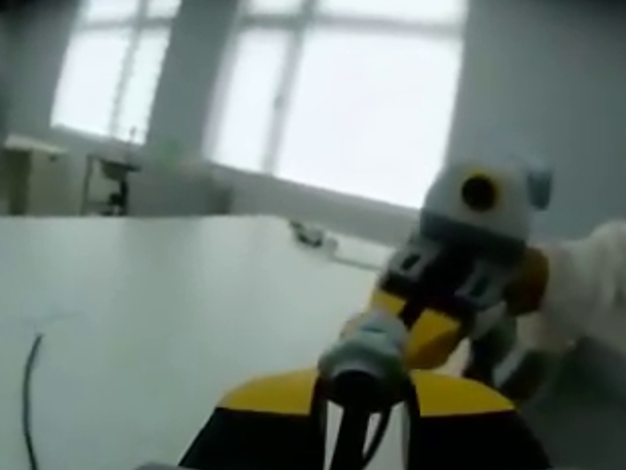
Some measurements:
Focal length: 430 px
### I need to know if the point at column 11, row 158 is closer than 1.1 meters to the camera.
no

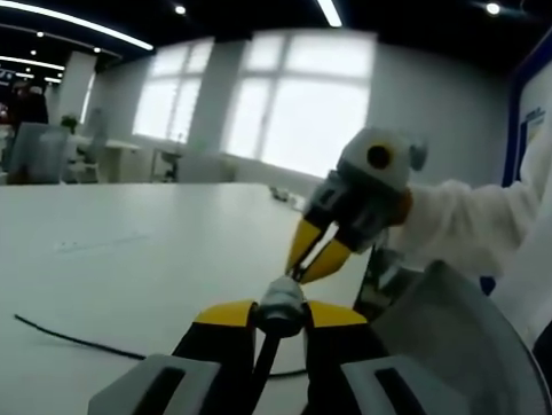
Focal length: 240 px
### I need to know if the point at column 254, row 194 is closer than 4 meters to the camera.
yes

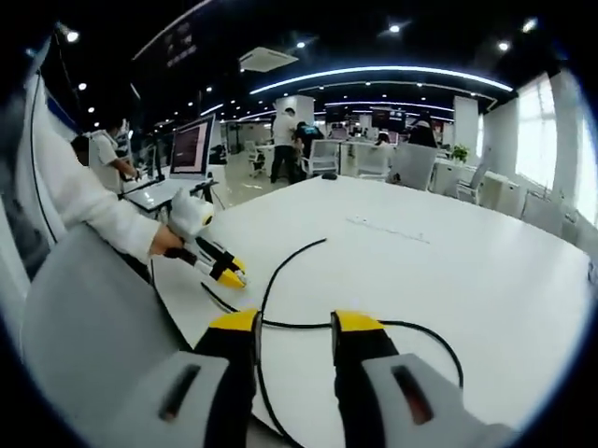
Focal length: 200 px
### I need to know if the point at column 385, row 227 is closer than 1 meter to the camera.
yes

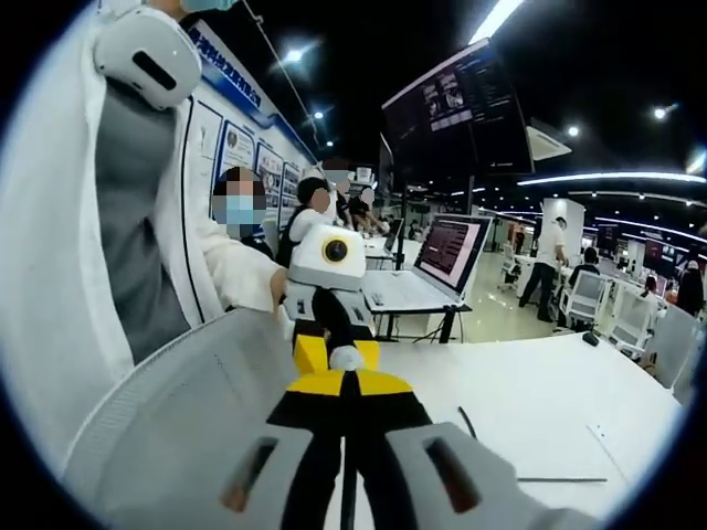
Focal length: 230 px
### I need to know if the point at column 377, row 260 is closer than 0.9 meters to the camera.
no

